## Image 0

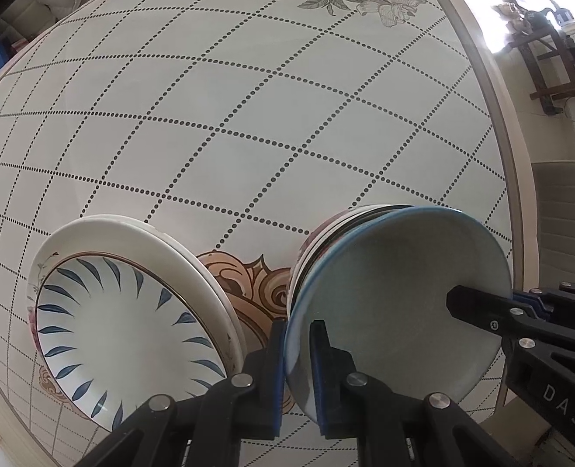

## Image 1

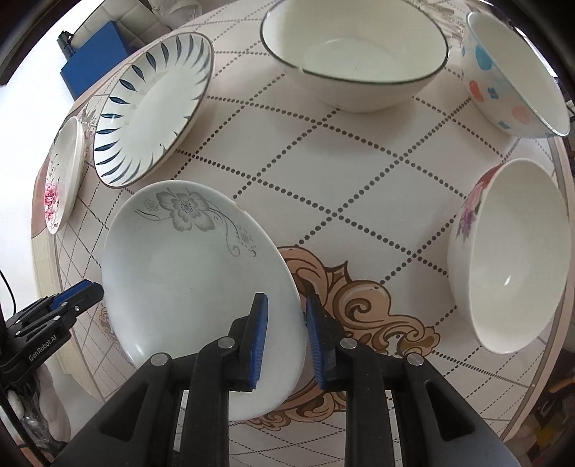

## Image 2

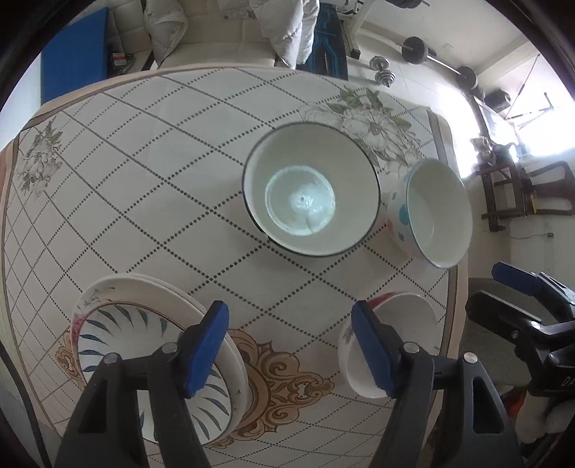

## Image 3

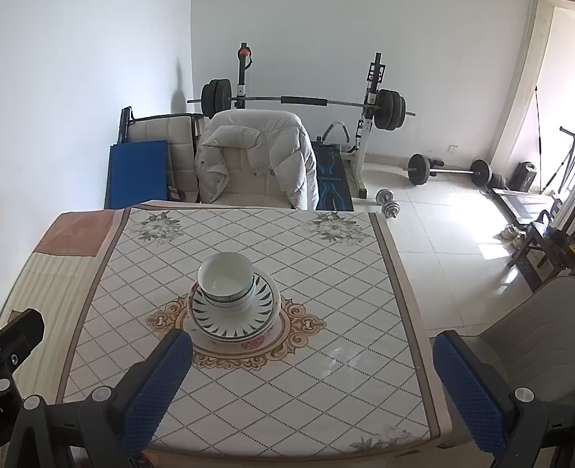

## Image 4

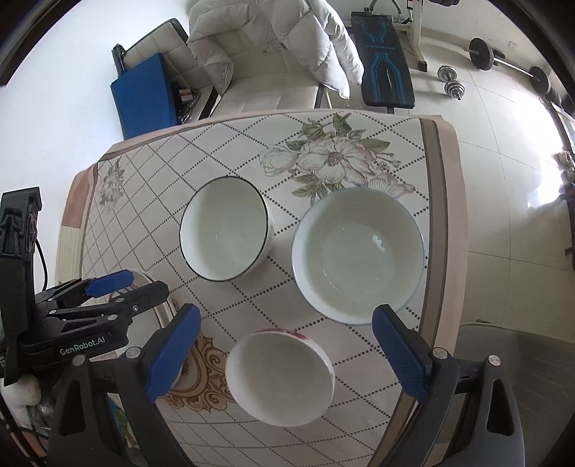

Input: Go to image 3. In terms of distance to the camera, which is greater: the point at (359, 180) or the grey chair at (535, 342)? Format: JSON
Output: {"result": "point at (359, 180)"}
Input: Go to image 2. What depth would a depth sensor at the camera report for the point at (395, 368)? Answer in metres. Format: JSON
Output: {"result_m": 0.061}
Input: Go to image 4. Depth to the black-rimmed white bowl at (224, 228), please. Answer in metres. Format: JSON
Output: {"result_m": 0.273}
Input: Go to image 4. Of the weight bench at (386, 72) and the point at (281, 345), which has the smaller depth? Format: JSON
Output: {"result": "point at (281, 345)"}
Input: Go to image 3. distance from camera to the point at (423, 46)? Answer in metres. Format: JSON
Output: {"result_m": 1.887}
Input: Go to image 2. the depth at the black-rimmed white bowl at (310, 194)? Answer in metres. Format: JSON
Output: {"result_m": 0.224}
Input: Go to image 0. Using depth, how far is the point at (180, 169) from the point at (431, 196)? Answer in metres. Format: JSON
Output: {"result_m": 0.204}
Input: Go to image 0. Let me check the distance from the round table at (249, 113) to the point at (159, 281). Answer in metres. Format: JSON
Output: {"result_m": 0.132}
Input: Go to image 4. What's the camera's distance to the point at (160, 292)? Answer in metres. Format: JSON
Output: {"result_m": 0.165}
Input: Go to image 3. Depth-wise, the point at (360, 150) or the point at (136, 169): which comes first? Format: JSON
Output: {"result": "point at (136, 169)"}
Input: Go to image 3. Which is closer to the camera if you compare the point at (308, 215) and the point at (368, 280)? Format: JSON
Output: {"result": "point at (368, 280)"}
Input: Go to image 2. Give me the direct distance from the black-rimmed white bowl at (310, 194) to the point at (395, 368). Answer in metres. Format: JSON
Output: {"result_m": 0.189}
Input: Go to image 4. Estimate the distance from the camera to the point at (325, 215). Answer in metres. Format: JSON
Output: {"result_m": 0.198}
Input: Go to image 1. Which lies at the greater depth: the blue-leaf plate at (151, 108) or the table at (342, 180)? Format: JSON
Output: {"result": "blue-leaf plate"}
